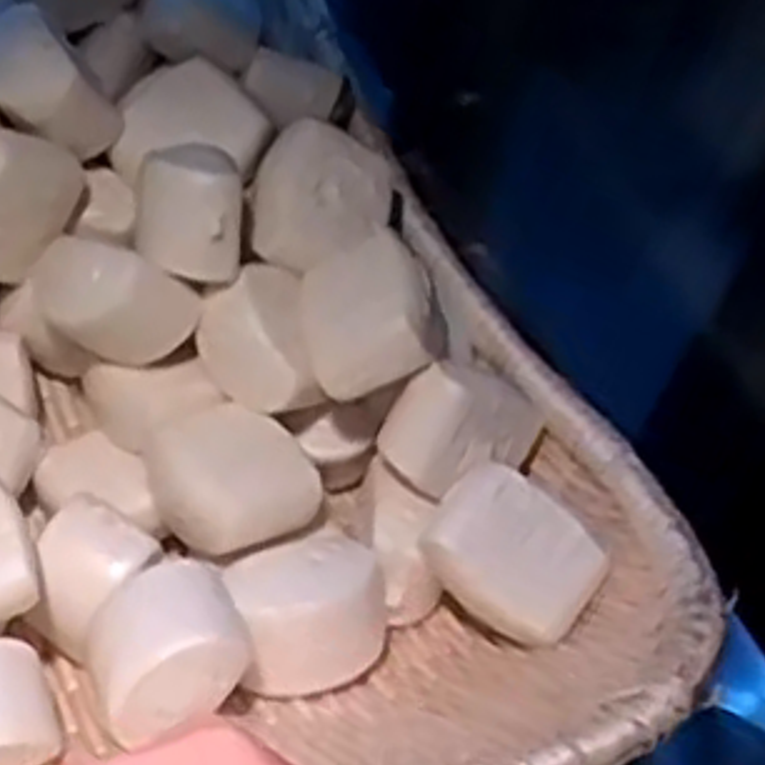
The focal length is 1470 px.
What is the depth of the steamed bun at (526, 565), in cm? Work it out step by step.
Endpoints: (439, 503), (586, 607)
Real size: about 9.2 cm
Size in pixels = sqrt((586 - 439)^2 + (607 - 503)^2) = 180 px
Depth = focal length * real size / size in pixels = 1470 * 9.2 / 180 = 75.1 cm
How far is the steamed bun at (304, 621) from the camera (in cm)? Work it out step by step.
Endpoints: (304, 534), (304, 697)
Real size: about 8.3 cm
Size in pixels = 697 - 534 = 163 px
Depth = focal length * real size / size in pixels = 1470 * 8.3 / 163 = 74.9 cm
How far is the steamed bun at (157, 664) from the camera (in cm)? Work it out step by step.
Endpoints: (94, 694), (245, 624)
Real size: about 8.2 cm
Size in pixels = sqrt((245 - 94)^2 + (694 - 624)^2) = 166 px
Depth = focal length * real size / size in pixels = 1470 * 8.2 / 166 = 72.6 cm
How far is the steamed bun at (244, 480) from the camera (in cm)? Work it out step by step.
Endpoints: (157, 508), (306, 455)
Real size: about 8.3 cm
Size in pixels = sqrt((306 - 157)^2 + (508 - 455)^2) = 158 px
Depth = focal length * real size / size in pixels = 1470 * 8.3 / 158 = 77.2 cm
